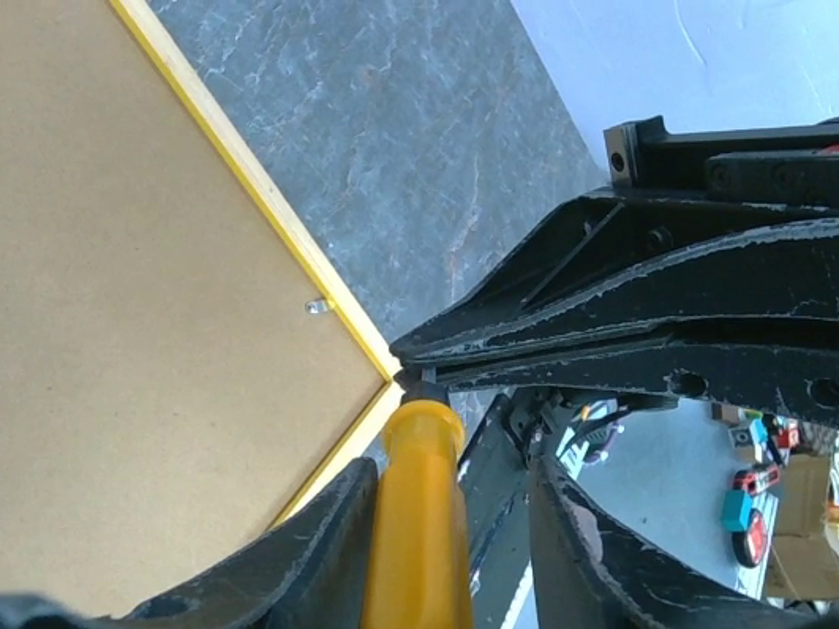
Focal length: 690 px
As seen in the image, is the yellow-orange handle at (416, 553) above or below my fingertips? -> In the image, the yellow-orange handle at (416, 553) is below the fingertips.
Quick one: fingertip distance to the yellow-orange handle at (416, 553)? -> Distance is 3.7 cm.
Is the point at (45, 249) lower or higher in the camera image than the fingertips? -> In the camera image, the point at (45, 249) appears higher than the fingertips.
